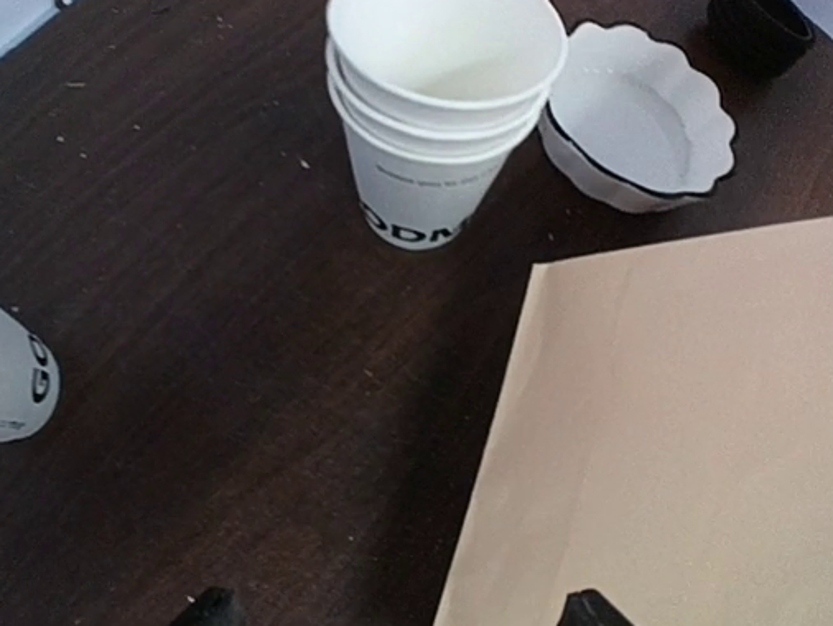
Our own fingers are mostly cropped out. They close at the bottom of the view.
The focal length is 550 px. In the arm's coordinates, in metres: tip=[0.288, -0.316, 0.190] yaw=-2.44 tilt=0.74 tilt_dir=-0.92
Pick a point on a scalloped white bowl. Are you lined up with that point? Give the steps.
Scalloped white bowl: at (636, 127)
Spot straight below the gripper: (383, 552)
Gap right in the picture ≈ 0.164 m
Gap up in the picture ≈ 0.256 m
Picture right, in the arm's axes = (cos(yaw), sin(yaw)) = (cos(-2.44), sin(-2.44)) = (-0.764, -0.645)
Picture up, in the arm's axes = (-sin(yaw), cos(yaw)) = (0.645, -0.764)
Move = gap right · picture right + gap up · picture up = 0.164 · (-0.764, -0.645) + 0.256 · (0.645, -0.764) = (0.040, -0.301) m
New position = tip + move = (0.288, -0.316) + (0.040, -0.301) = (0.328, -0.617) m
Length of the move = √(0.040² + (-0.301)²) = 0.304 m
Lined up (within 0.02 m)? 0.304 ≥ 0.02, so no
